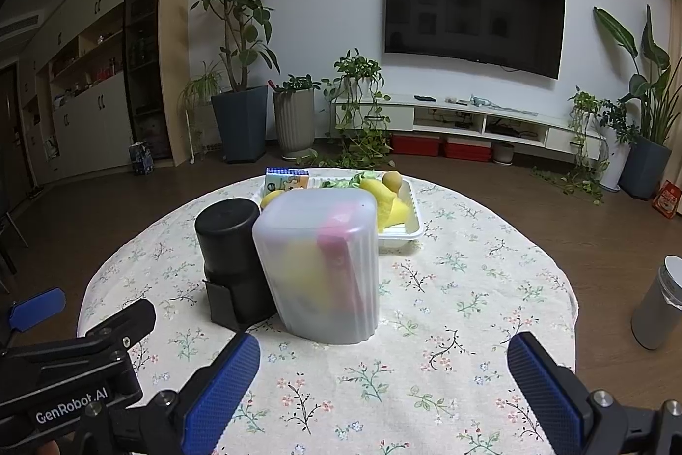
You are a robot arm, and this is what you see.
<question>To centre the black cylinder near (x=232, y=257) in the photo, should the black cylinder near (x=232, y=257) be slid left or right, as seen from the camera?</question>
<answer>right</answer>
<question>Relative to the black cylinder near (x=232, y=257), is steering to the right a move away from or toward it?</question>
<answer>away from</answer>
